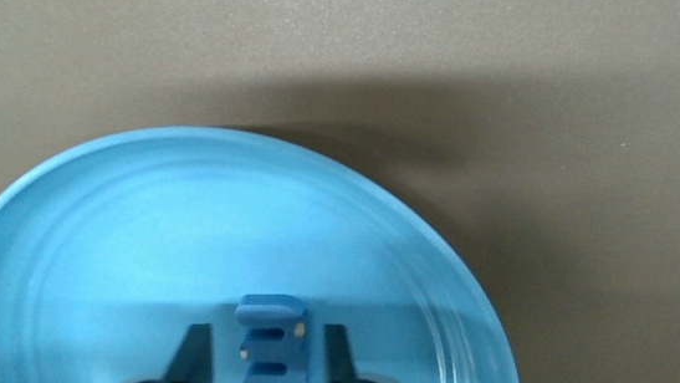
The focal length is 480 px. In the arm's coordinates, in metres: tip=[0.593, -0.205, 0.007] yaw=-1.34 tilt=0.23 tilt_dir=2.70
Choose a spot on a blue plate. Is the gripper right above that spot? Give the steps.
Blue plate: pixel (136, 238)
Going straight down, the gripper lands at: (266, 350)
Gap right in the image ≈ -0.046 m
Gap up in the image ≈ 0.037 m
Image right, in the arm's axes = (cos(yaw), sin(yaw)) = (cos(-1.34), sin(-1.34)) = (0.229, -0.973)
Image up, in the arm's axes = (-sin(yaw), cos(yaw)) = (0.973, 0.229)
Move = gap right * image right + gap up * image up = -0.046 * (0.229, -0.973) + 0.037 * (0.973, 0.229) = (0.025, 0.053) m
New position = tip + move = (0.593, -0.205) + (0.025, 0.053) = (0.618, -0.152) m
Distance to move = sqrt(0.025^2 + 0.053^2) = 0.059 m
Lined up (within 0.02 m)? 0.059 >= 0.02, so no
